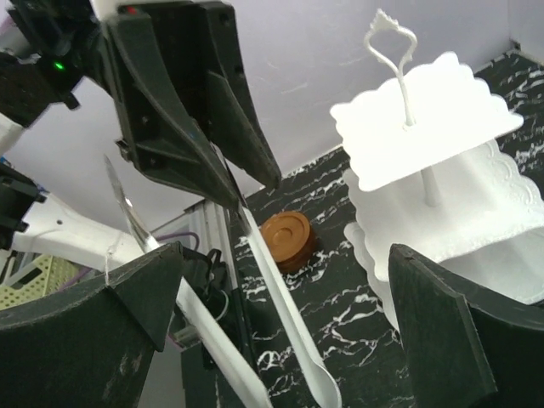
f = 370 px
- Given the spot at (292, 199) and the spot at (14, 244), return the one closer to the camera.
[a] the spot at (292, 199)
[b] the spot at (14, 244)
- [b] the spot at (14, 244)
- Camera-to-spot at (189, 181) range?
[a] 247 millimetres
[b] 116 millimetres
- [a] 247 millimetres
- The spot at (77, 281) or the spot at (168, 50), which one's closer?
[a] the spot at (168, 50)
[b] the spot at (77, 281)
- [a] the spot at (168, 50)
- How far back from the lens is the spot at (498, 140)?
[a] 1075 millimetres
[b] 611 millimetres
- [b] 611 millimetres
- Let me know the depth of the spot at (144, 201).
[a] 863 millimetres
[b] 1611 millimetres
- [a] 863 millimetres
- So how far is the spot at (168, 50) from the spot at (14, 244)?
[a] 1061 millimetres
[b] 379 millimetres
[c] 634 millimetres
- [b] 379 millimetres
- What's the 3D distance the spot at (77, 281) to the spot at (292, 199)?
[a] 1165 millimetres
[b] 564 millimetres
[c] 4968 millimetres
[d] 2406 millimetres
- [b] 564 millimetres
